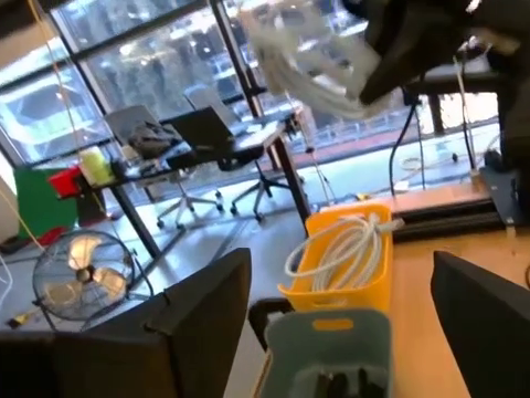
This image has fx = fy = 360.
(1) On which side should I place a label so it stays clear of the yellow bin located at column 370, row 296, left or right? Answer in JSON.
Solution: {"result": "left"}
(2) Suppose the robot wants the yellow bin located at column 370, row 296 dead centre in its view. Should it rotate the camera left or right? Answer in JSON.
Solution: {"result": "right"}
